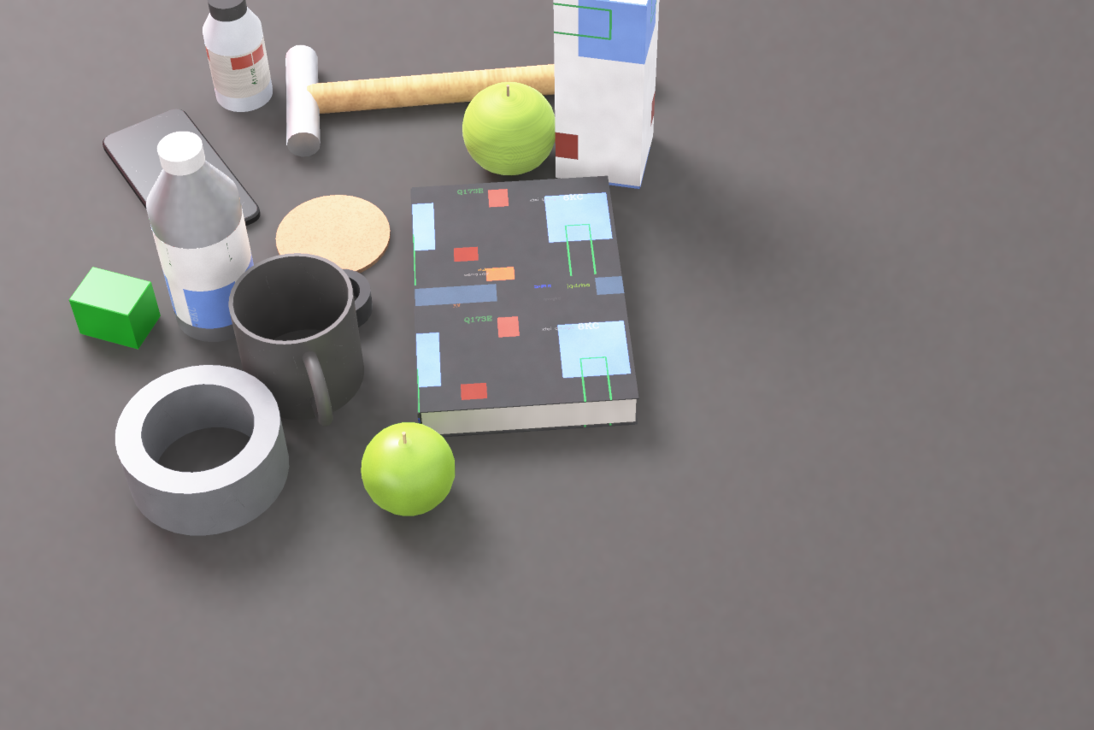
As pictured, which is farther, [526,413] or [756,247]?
[756,247]

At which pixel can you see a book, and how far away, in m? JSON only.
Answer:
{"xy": [520, 308], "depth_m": 1.234}

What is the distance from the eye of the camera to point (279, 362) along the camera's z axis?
115.9 centimetres

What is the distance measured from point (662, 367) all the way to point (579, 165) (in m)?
0.206

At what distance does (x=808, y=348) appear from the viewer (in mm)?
1244

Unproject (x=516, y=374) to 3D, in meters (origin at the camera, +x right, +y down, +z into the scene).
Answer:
(-0.021, 0.007, 1.192)

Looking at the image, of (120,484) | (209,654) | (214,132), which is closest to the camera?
(209,654)

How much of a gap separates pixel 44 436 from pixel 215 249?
0.181 m

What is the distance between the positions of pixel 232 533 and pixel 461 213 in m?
0.314

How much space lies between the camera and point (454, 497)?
116.1cm

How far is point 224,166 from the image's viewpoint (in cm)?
136.7

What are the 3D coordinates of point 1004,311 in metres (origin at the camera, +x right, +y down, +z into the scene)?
(0.341, -0.040, 1.265)

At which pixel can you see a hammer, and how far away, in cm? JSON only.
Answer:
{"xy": [383, 93], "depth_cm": 140.2}

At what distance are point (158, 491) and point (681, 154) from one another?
52.0cm

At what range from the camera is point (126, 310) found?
1225 millimetres

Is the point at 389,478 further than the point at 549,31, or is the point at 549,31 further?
the point at 549,31

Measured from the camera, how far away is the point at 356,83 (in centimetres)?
140.5

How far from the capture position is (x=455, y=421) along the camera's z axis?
118.6cm

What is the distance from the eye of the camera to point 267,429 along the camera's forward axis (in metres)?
1.140
